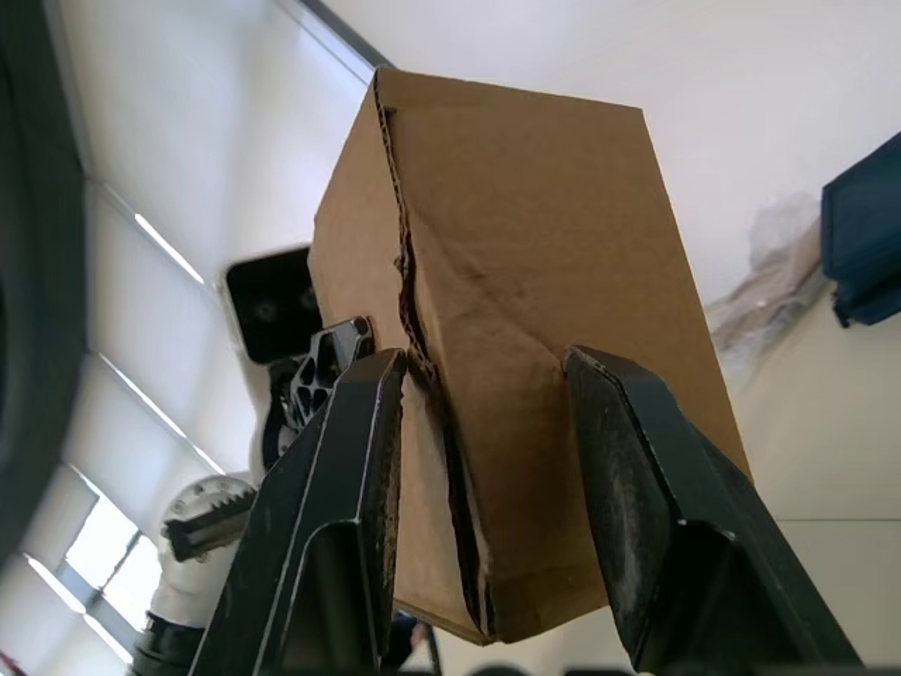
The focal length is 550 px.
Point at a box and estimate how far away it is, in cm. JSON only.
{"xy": [496, 224], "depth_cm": 10.7}
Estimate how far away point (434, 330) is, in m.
0.099
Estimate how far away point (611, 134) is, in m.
0.127
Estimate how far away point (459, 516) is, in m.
0.095
